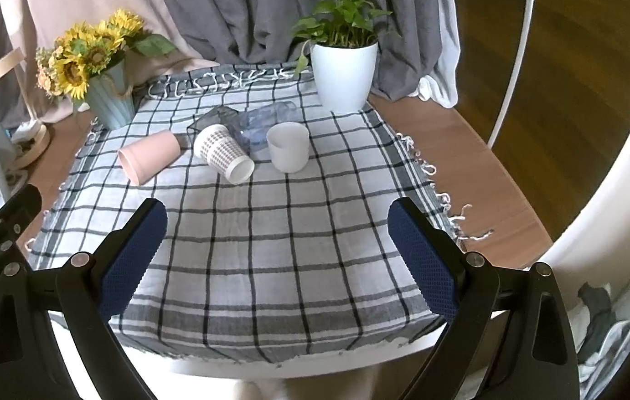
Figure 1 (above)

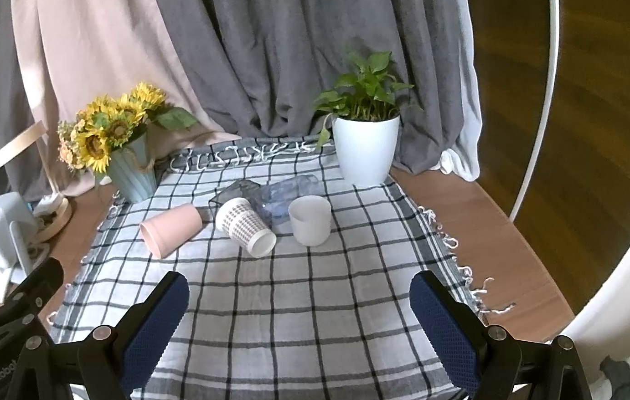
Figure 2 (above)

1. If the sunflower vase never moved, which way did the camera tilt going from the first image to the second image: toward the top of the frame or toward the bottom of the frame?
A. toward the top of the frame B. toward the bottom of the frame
A.
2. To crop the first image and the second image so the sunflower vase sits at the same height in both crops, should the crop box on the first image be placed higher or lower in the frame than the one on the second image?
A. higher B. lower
A.
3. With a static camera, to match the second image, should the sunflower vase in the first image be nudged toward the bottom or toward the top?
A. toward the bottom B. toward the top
A.
